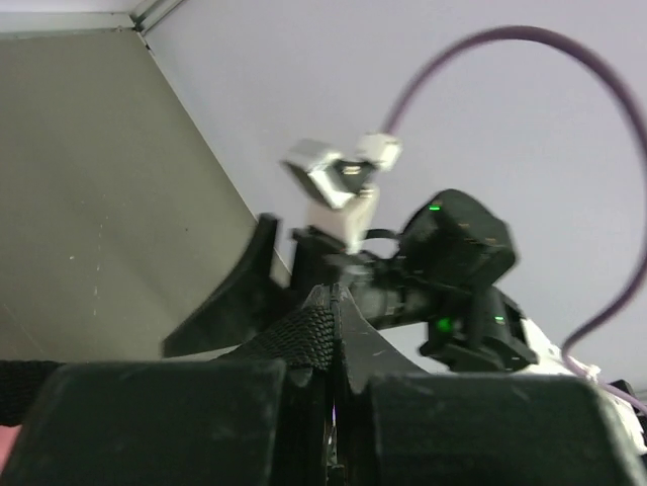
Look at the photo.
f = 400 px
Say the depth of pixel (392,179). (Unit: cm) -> 68 centimetres
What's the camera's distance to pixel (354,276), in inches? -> 10 inches
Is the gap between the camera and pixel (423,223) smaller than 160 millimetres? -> nope
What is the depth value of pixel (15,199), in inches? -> 15 inches
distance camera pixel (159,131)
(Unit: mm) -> 576 millimetres
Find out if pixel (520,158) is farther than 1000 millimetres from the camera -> nope
